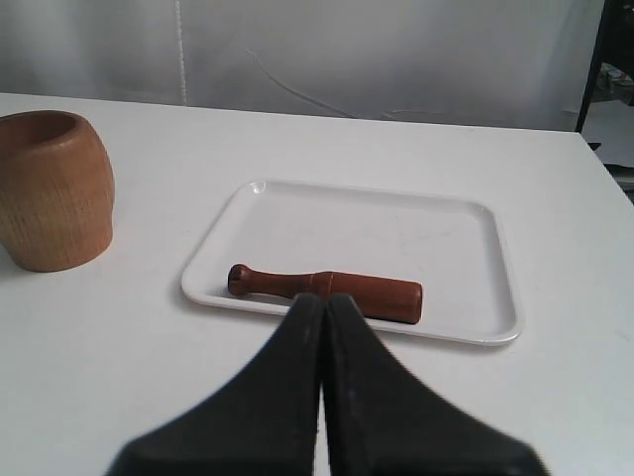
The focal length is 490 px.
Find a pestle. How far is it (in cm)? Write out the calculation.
Location: (347, 286)
Edges: (227, 278), (422, 304)
Apparent size = sqrt((422 - 227)**2 + (304 - 278)**2) = 197 px
Physical size ~ 14.9 cm
Depth = focal length * physical size / apparent size = 490 * 14.9 / 197 = 37.1 cm
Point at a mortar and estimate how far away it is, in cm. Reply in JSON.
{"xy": [54, 188], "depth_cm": 36.7}
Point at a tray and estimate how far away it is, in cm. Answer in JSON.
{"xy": [396, 223], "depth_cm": 48.9}
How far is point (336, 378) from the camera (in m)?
0.083
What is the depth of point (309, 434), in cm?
5.9
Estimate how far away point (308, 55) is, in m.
0.783
